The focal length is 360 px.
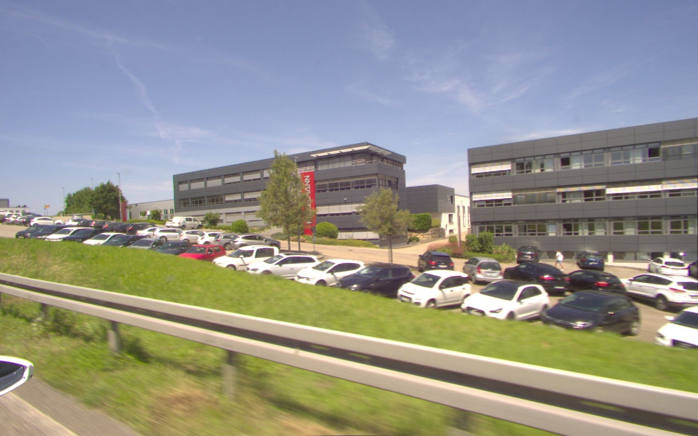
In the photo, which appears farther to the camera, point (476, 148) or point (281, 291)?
point (476, 148)

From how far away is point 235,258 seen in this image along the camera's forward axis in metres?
21.1

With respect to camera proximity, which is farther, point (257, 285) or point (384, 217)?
point (384, 217)

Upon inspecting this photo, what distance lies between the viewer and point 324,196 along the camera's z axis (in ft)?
170

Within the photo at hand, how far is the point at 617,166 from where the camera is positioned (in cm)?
3407

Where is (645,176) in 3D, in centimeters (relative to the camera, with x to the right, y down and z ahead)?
(2741, -432, 3303)

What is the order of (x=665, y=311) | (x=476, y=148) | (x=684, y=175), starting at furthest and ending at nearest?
1. (x=476, y=148)
2. (x=684, y=175)
3. (x=665, y=311)

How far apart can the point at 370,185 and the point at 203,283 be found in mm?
38987

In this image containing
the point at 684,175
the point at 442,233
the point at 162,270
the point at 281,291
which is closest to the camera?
the point at 281,291

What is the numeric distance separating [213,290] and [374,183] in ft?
130

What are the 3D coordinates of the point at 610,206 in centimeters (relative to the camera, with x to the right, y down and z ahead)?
(2519, -168, 3446)

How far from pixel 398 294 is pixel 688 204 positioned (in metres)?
32.4

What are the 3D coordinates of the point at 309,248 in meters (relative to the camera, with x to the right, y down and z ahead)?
(-4.31, 2.49, 38.39)

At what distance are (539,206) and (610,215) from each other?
6.07 m

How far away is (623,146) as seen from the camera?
33.9 metres

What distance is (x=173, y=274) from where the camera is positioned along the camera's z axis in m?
11.6

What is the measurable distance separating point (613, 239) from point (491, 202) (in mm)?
12780

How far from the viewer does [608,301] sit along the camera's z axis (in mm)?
12826

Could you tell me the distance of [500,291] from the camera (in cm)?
1526

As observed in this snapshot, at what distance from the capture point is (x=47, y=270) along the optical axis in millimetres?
9749

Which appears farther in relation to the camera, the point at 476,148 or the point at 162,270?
the point at 476,148

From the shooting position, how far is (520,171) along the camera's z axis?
127ft

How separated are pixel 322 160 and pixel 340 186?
25.4ft
